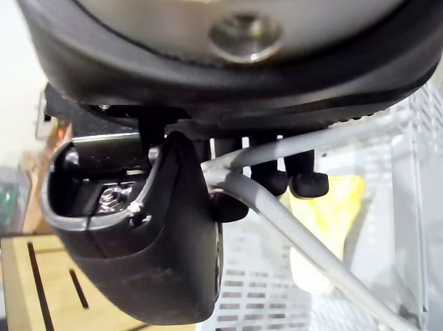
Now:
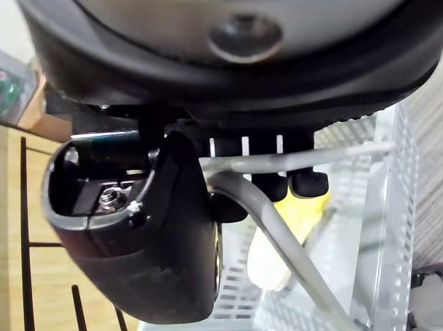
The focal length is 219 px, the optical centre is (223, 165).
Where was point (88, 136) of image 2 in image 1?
moved
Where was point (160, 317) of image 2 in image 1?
on the gripper
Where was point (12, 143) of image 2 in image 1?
[18, 254]
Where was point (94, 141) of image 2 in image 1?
moved
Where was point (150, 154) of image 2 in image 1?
on the gripper
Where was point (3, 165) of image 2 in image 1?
[14, 280]
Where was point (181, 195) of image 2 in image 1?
on the gripper
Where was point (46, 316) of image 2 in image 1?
out of view
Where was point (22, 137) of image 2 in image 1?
[27, 243]
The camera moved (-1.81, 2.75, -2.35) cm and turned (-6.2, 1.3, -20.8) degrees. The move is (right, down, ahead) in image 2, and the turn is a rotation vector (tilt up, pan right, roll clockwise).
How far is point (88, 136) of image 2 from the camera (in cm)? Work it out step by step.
In image 1: it moved, so can't triangulate
Depth by eye ≈ 6.3 cm
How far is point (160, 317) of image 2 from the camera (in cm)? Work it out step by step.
In image 1: it moves with the camera, so can't triangulate
Depth by eye ≈ 8.1 cm
